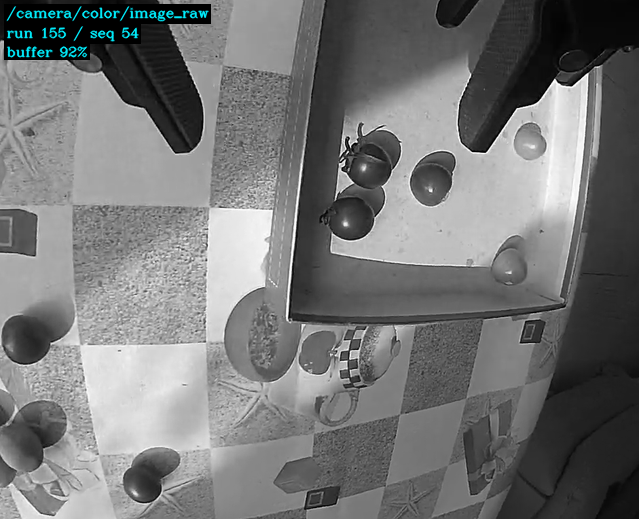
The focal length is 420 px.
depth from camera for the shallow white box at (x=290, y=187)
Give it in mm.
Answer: Approximately 174 mm.
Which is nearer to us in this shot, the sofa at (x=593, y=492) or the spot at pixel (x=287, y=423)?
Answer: The spot at pixel (x=287, y=423) sits closer.
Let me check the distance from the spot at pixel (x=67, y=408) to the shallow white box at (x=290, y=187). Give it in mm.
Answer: The distance is about 157 mm.
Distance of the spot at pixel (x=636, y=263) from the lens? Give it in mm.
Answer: That's 1477 mm.
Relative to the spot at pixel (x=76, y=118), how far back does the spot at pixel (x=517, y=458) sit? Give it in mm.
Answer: It's 189 mm farther away.
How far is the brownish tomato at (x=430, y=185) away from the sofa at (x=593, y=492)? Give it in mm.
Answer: About 969 mm.
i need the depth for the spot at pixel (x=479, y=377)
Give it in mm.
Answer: Looks like 293 mm.
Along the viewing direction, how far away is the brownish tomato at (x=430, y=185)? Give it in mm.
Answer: Depth: 209 mm.
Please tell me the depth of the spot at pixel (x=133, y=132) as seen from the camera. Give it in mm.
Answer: Maybe 164 mm.
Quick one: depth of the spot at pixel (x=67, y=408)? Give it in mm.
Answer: About 175 mm from the camera.
